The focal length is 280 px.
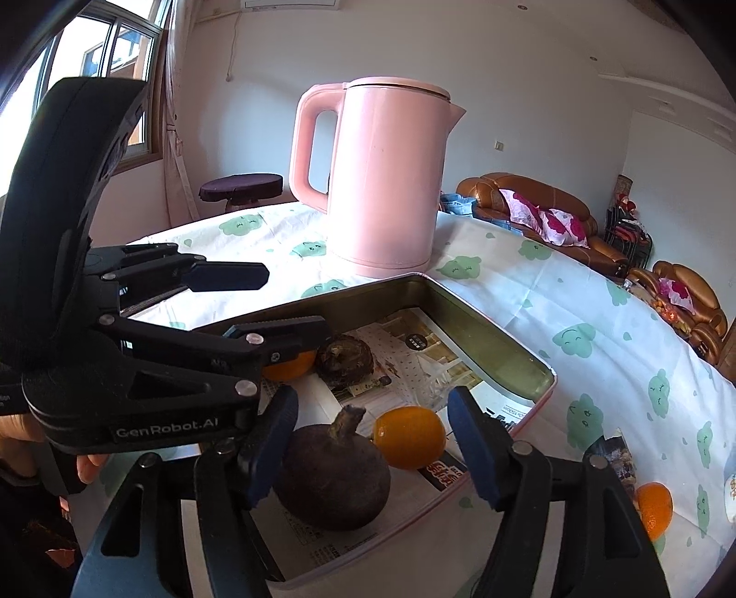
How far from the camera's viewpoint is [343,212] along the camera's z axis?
0.304m

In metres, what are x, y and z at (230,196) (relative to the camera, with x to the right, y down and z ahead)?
(-0.914, -0.780, 1.552)

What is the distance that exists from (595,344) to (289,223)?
17.48 inches

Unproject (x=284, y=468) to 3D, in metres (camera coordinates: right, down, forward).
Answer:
(-0.033, 0.059, 0.094)

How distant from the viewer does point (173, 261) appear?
12.2 centimetres

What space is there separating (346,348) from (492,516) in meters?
0.141

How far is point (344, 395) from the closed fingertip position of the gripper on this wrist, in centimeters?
5.8

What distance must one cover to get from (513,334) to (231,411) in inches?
10.44

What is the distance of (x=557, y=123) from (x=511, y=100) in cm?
72.9

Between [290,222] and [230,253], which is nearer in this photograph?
[230,253]

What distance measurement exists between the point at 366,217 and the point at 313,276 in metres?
0.087

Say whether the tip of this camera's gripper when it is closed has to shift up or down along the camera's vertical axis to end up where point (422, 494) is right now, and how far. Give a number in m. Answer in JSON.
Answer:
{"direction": "down", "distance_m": 0.059}

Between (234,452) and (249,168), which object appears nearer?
(234,452)

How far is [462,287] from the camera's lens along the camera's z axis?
320 mm

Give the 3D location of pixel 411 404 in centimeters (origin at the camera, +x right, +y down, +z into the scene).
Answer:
(2.7, 5.9, 18.2)

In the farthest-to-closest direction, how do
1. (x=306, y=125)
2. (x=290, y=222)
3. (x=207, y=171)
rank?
(x=207, y=171) → (x=290, y=222) → (x=306, y=125)

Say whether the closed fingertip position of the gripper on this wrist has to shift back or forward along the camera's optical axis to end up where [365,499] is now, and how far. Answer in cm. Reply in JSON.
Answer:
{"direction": "back", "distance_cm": 3.8}

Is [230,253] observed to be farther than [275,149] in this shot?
No

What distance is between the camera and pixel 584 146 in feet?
7.434

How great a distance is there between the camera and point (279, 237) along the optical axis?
379 millimetres

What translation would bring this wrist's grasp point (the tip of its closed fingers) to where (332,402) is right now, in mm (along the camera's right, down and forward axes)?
(-26, 19, 47)

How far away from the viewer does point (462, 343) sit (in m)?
0.223

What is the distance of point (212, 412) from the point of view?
6.9 centimetres

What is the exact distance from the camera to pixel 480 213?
188.8 centimetres

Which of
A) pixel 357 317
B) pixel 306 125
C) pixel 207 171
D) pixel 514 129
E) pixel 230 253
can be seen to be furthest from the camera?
pixel 514 129

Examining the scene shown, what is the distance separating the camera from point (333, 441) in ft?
0.331

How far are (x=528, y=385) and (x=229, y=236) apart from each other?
389 millimetres
